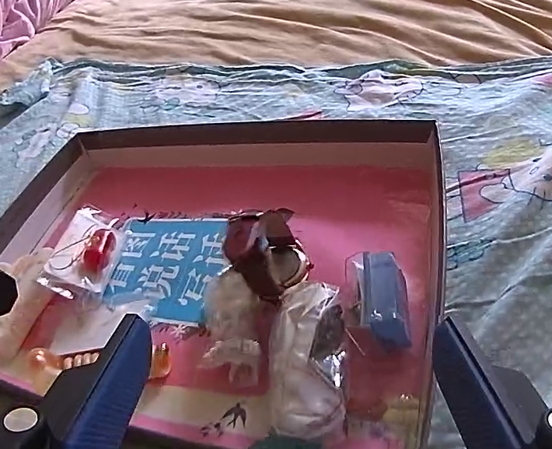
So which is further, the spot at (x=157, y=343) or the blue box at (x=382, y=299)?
the spot at (x=157, y=343)
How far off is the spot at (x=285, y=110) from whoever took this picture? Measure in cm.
approx. 41.3 cm
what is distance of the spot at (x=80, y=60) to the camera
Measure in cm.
approx. 65.6 cm
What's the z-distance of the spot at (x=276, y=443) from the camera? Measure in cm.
approx. 20.2 cm
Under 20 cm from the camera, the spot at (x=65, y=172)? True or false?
false
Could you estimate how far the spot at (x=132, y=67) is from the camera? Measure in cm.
approx. 58.1 cm
